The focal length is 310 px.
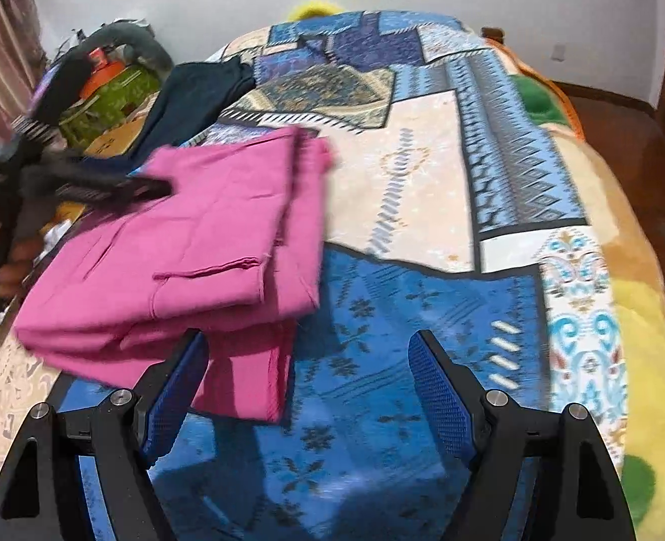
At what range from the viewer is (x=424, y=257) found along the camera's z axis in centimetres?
19.4

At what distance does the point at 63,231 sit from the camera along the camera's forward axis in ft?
1.55

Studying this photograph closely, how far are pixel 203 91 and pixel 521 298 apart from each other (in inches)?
22.23

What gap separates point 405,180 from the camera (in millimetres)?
260

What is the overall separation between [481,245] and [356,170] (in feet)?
0.48

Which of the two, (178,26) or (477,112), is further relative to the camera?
(178,26)

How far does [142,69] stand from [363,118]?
1.66 metres

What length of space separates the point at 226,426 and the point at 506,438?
10.8 centimetres

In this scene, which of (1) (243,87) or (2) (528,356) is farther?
(1) (243,87)

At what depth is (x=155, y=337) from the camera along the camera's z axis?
12.0cm

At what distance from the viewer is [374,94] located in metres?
0.40

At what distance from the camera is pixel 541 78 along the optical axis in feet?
0.95

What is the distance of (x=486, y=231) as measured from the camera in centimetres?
18.9

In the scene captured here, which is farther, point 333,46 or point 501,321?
point 333,46

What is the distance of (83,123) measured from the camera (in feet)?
3.78

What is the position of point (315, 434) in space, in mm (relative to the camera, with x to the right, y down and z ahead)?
(-6, 69, 118)

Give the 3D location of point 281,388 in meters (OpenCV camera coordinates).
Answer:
(-0.021, 0.050, 0.123)
